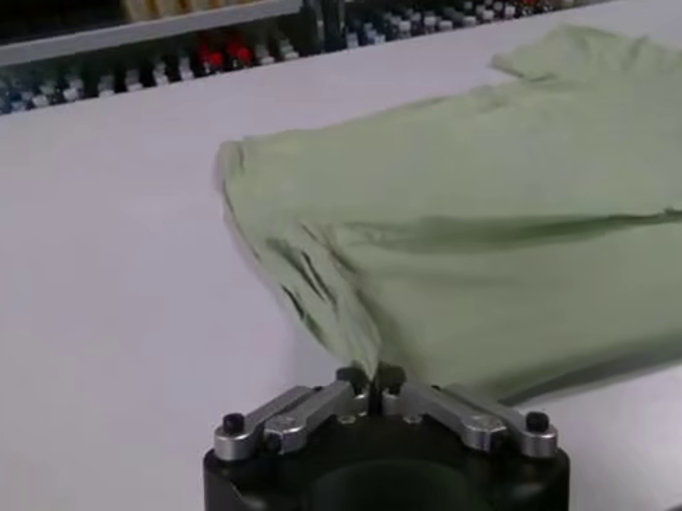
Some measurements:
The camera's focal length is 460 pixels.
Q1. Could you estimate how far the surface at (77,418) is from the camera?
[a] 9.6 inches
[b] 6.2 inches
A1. a

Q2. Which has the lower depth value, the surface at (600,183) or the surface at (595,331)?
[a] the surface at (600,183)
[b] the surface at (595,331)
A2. b

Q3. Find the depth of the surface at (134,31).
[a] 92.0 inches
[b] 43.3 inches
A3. b

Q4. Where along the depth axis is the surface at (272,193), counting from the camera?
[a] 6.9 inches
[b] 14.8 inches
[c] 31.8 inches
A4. b

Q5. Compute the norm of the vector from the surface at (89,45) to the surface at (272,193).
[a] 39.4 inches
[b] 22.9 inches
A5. a

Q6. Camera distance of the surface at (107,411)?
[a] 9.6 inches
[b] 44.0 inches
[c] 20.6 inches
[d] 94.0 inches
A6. a

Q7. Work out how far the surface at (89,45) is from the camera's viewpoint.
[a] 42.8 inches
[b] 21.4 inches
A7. a

